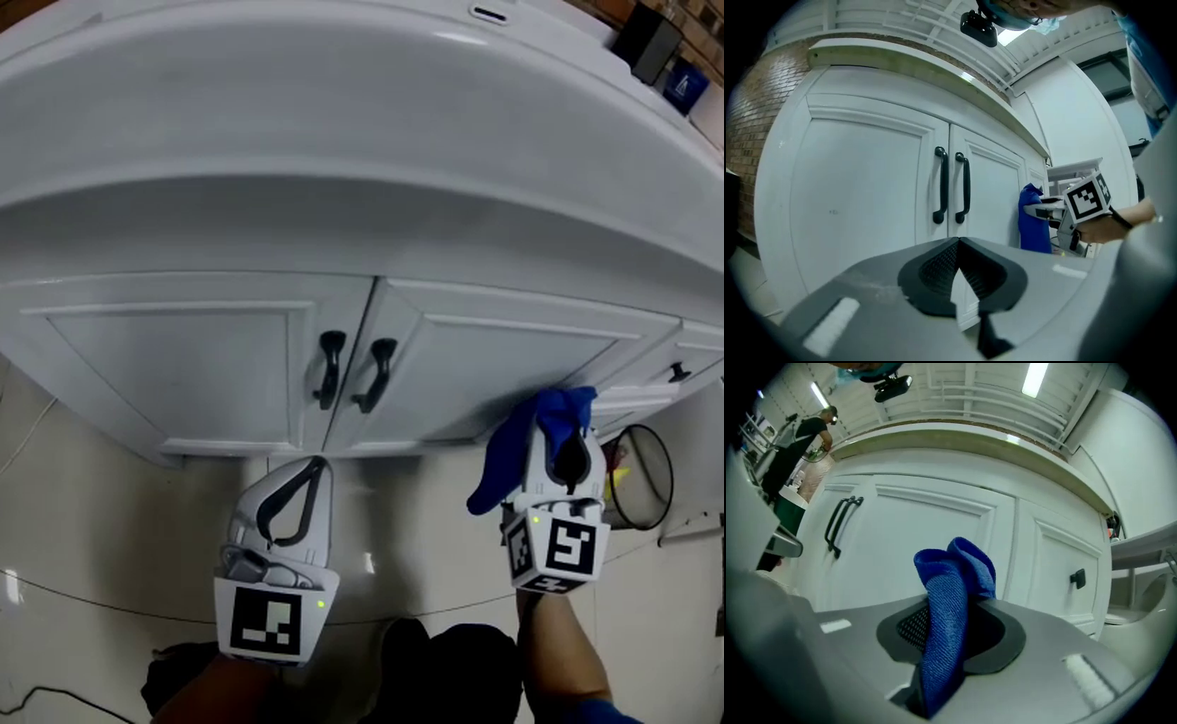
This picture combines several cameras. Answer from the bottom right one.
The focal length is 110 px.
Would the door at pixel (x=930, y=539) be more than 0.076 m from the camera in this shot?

Yes.

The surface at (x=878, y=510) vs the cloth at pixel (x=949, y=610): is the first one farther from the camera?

Yes.

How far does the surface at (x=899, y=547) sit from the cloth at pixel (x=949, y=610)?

Just about 11.5 cm.

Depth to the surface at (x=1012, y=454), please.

That's 15.8 cm.

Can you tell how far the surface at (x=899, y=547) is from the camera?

Roughly 14.8 cm.

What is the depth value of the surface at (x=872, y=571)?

Its depth is about 14.0 cm.

